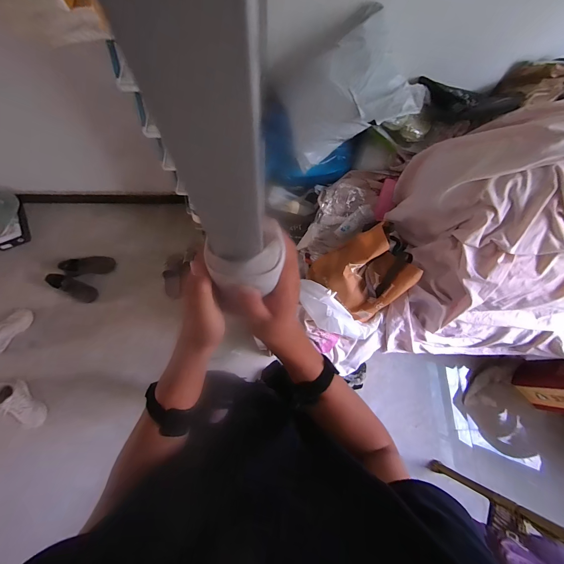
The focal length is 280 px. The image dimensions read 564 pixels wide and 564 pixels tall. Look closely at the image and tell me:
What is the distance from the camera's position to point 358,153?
40.84 inches

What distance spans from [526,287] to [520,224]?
193 millimetres

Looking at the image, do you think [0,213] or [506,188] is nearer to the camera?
[506,188]

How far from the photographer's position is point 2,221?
158.0 cm

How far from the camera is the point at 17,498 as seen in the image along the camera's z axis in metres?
1.22

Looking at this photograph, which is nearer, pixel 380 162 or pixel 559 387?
pixel 380 162

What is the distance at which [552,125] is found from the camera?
71.8cm

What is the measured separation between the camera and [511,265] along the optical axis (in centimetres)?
76.6

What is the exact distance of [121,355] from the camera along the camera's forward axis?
1.52 m

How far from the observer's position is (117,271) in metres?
1.60

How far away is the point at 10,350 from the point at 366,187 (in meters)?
1.90

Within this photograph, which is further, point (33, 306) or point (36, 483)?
point (33, 306)

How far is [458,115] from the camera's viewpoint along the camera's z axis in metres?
0.91

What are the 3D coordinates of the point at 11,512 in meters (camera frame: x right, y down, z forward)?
(-1.175, 1.003, 1.198)

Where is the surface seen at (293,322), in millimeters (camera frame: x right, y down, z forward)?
(14, 48, 327)

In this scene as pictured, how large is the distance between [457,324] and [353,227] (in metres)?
0.53

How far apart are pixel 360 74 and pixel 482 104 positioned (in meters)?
0.45

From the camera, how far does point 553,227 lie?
0.74m

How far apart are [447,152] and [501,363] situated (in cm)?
131.9

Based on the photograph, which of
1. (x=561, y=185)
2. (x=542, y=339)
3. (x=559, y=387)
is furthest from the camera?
(x=559, y=387)

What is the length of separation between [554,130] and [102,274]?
1971 mm

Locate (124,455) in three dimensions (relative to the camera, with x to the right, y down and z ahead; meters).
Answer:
(-0.192, 0.212, 0.337)

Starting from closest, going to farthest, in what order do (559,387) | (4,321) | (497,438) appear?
(559,387) → (4,321) → (497,438)
